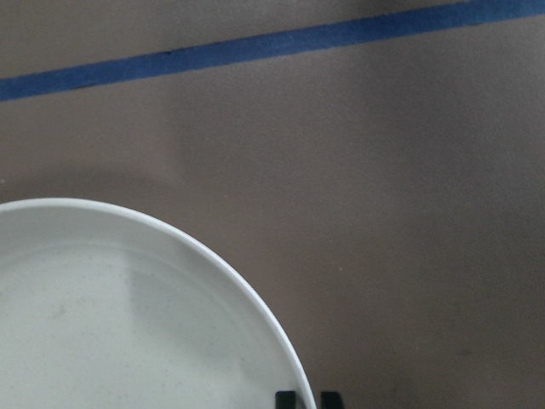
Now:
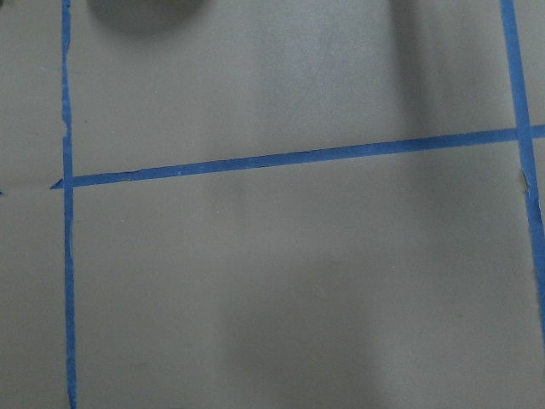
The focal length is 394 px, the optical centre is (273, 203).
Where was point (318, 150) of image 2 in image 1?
[190, 50]
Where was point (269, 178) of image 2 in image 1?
[99, 110]
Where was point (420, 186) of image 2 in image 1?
[385, 110]
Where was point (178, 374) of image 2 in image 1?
out of view
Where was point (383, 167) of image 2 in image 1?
[315, 77]
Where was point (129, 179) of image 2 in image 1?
out of view
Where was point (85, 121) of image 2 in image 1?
out of view
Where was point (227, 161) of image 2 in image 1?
[17, 81]
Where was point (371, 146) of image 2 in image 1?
[291, 36]
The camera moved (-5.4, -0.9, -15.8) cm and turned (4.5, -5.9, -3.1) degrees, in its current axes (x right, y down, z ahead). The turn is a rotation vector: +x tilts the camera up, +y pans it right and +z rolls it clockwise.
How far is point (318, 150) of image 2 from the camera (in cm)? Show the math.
Same point in image 1: (190, 50)
Lens distortion: small
Without the rotation = (190, 50) rotated by (-4.5, 5.9, 3.1) degrees = (240, 84)
Parallax in x = 240 - 318 = -78 px
Pixels from centre = 240 - 273 = -33 px
Depth = (focal length × move right - pixels from centre × move ahead) / parallax = (394 × (-5.4) - (-33) × (-15.8)) / (-78) = (-2127.6 - 521.4) / (-78) = -2649 / (-78) = 34.0 cm
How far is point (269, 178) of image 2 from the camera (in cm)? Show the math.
Same point in image 1: (99, 110)
Lens distortion: small
Without the rotation = (99, 110) rotated by (-4.5, 5.9, 3.1) degrees = (152, 137)
Parallax in x = 152 - 269 = -117 px
Pixels from centre = 152 - 273 = -121 px
Depth = (focal length × move right - pixels from centre × move ahead) / parallax = (394 × (-5.4) - (-121) × (-15.8)) / (-117) = (-2127.6 - 1911.8) / (-117) = -4039.4 / (-117) = 34.5 cm
